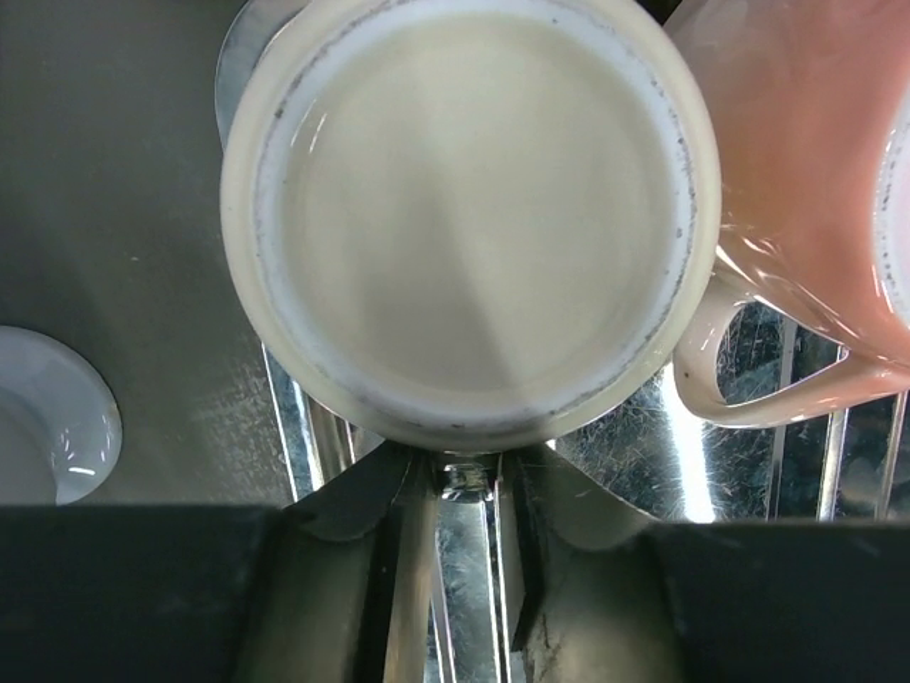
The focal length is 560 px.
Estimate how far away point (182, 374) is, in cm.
18.0
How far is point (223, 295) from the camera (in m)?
0.173
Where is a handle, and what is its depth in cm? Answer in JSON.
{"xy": [855, 380], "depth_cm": 11.0}
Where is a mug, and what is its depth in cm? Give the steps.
Pixel: (472, 185)
Endpoints: (222, 225), (717, 225)
Size in the image = 717 − 222 = 495 px
True size ≈ 8.0 cm
Depth = focal length × true size / size in the image = 560 × 8.0 / 495 = 9.1 cm
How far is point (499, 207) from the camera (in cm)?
9.0
